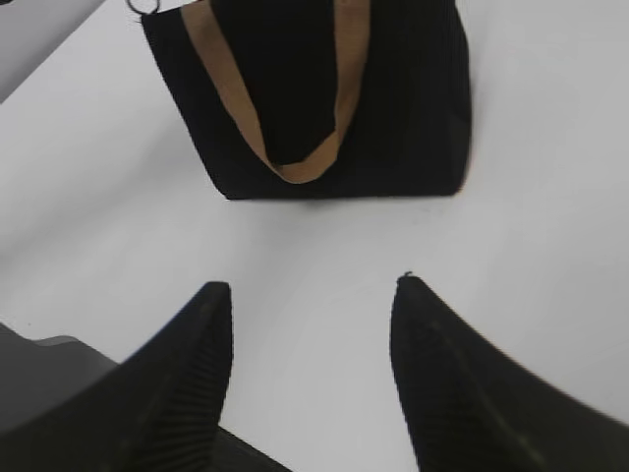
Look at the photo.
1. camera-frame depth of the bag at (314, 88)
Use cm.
I'd estimate 38.6 centimeters.
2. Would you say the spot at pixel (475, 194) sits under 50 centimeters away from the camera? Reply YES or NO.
YES
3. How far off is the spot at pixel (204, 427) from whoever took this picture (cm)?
9.6 centimeters, roughly.
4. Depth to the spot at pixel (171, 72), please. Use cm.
Approximately 39.0 centimeters.
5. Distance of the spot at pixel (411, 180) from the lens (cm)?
The spot at pixel (411, 180) sits about 42.3 centimeters away.
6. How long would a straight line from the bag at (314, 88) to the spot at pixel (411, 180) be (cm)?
~11.6 centimeters
